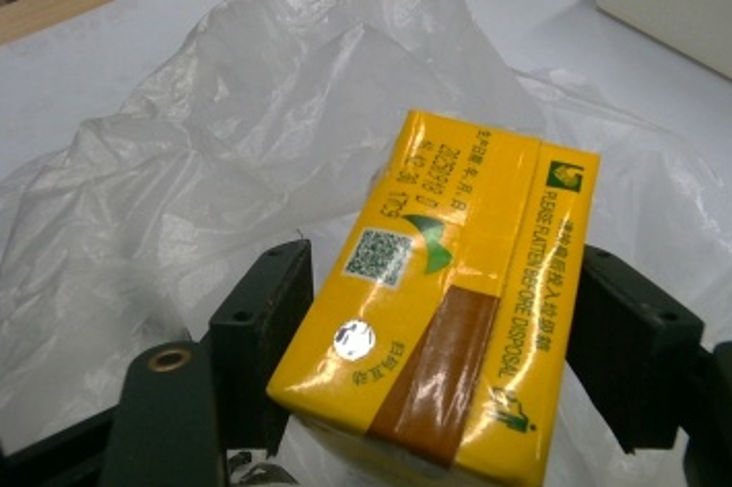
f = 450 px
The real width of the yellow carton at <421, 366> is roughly 34 mm.
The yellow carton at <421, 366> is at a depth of 59 mm.
